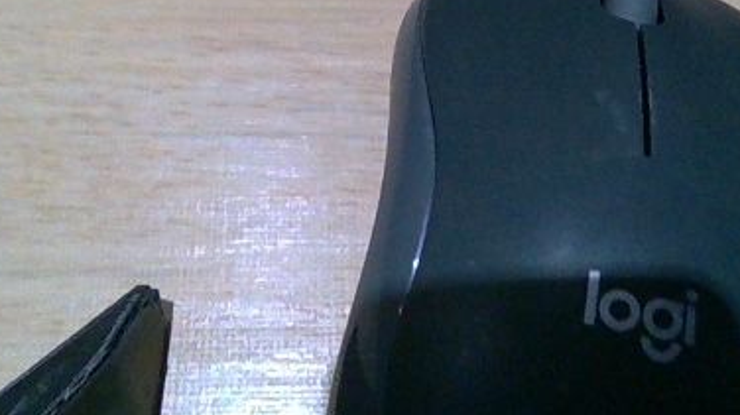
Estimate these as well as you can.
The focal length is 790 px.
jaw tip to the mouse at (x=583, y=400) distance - 2.3 cm
